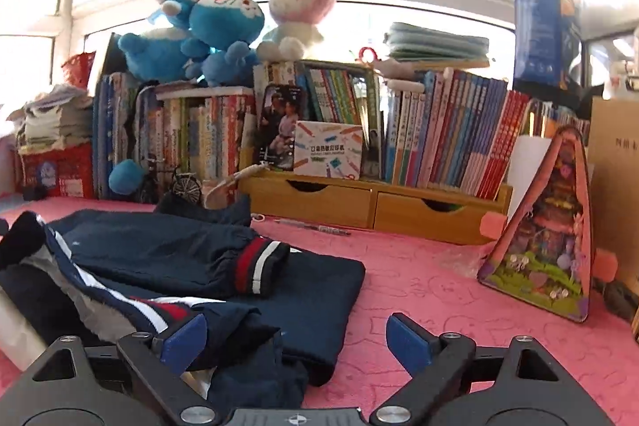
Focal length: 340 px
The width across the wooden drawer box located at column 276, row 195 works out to 6.8 cm.
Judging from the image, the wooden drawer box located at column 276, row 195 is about 24.0 cm long.
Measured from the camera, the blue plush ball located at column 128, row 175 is 62.1 cm away.
